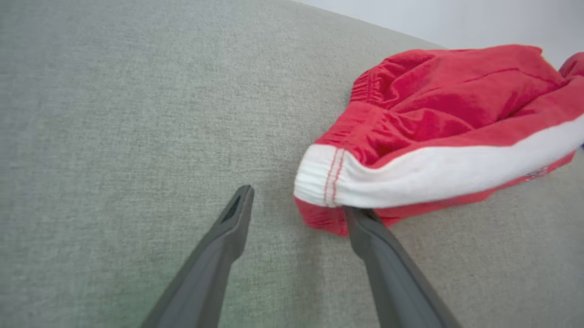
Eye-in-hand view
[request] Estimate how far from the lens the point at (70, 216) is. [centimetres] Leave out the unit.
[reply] 9
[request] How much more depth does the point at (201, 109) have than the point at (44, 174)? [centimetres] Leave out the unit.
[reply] 4
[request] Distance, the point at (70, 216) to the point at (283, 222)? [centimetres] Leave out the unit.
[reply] 9
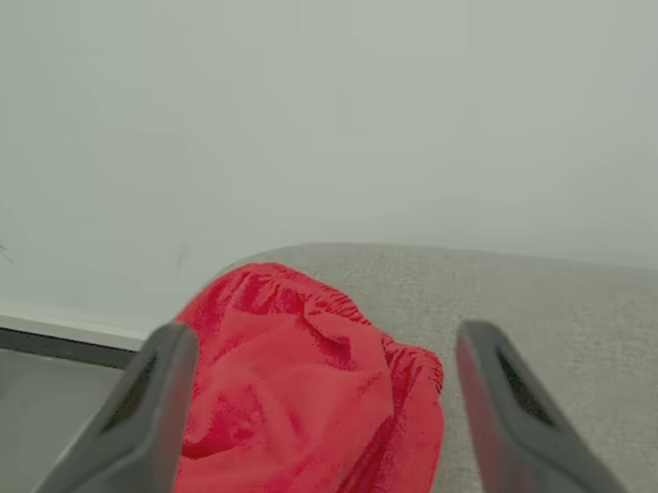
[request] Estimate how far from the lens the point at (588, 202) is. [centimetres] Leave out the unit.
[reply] 58
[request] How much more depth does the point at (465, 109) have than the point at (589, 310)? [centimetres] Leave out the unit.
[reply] 25
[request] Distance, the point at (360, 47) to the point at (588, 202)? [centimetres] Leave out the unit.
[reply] 24
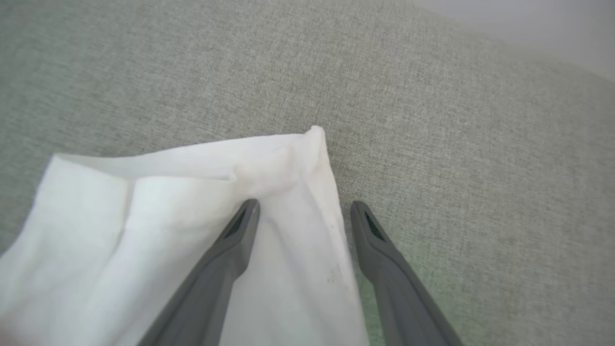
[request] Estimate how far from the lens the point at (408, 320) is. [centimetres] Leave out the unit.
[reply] 6
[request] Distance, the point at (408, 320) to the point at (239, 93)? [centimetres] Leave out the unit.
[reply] 11
